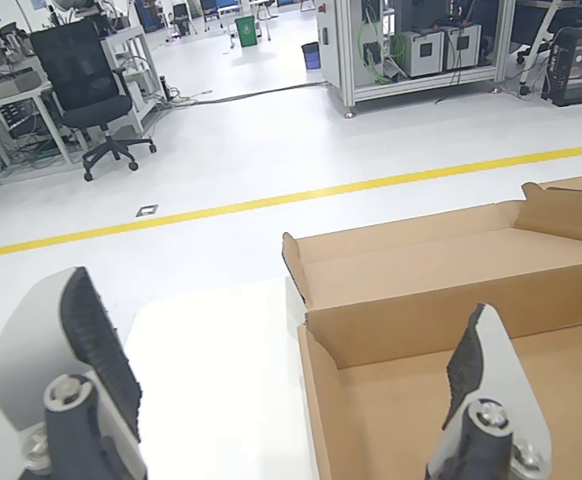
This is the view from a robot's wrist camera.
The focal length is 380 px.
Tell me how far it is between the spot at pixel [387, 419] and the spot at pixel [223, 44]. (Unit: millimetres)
Close to 6433 millimetres.
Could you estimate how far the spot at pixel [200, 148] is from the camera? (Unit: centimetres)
302.8 centimetres.
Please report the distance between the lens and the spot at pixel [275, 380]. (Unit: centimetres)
It's about 36.6 centimetres away.
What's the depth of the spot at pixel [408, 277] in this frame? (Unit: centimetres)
Maybe 38.7 centimetres.
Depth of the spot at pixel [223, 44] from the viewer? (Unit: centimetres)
Depth: 586.8 centimetres.
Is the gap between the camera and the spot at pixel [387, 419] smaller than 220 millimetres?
No.
